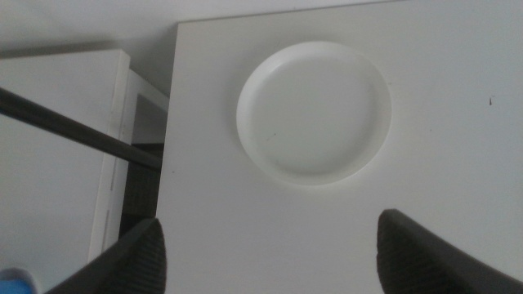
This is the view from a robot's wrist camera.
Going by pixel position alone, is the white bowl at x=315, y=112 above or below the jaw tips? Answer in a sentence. The white bowl at x=315, y=112 appears above the jaw tips in the frame.
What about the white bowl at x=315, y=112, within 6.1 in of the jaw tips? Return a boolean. false
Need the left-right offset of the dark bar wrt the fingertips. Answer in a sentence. The off-center distance of the dark bar from the gripper centerline is 7 in to the left.
